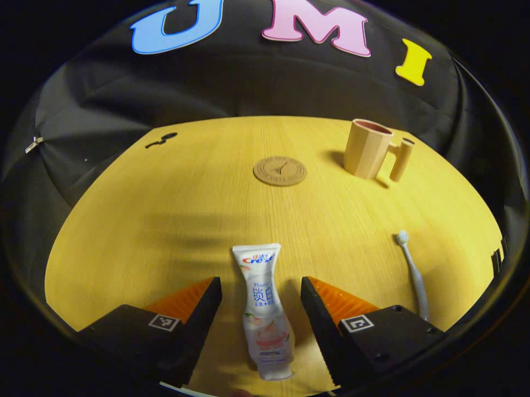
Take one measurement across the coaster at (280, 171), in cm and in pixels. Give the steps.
Real span ≈ 9.4 cm
Opposite edges: (253, 171), (306, 171)
Apparent span = 306 - 253 = 53 px
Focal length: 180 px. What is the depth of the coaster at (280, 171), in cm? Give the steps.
Distance from the camera = focal length × real span / apparent span = 180 × 9.4 / 53 = 31.9 cm
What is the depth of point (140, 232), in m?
0.20
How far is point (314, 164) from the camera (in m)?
0.32
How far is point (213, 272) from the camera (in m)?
0.17
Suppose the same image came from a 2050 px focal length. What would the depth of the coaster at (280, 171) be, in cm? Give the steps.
Distance from the camera = focal length × real span / apparent span = 2050 × 9.4 / 53 = 363.6 cm
